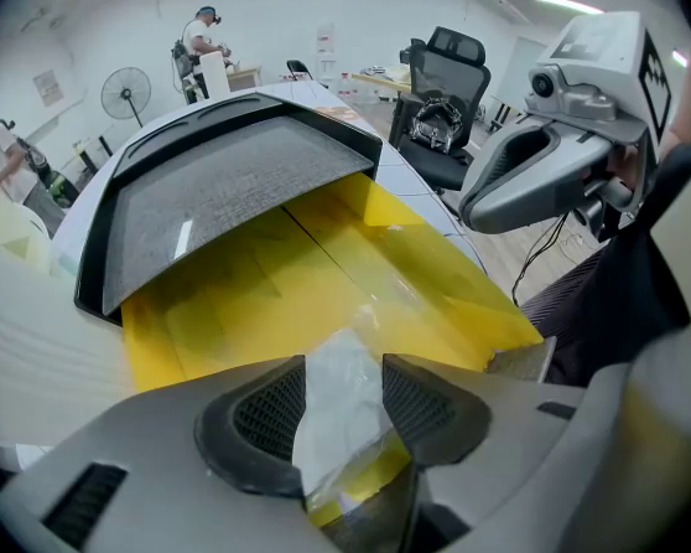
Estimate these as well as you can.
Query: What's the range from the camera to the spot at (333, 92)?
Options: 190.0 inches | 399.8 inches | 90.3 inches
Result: 90.3 inches
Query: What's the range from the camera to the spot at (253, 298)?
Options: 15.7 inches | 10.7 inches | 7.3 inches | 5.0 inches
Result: 5.0 inches
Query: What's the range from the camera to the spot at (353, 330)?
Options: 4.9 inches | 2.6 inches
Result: 4.9 inches
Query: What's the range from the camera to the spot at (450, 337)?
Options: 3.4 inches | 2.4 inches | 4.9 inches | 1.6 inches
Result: 4.9 inches
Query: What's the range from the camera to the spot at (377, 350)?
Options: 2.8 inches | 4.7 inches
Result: 4.7 inches
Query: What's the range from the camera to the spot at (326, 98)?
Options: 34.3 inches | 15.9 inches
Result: 15.9 inches
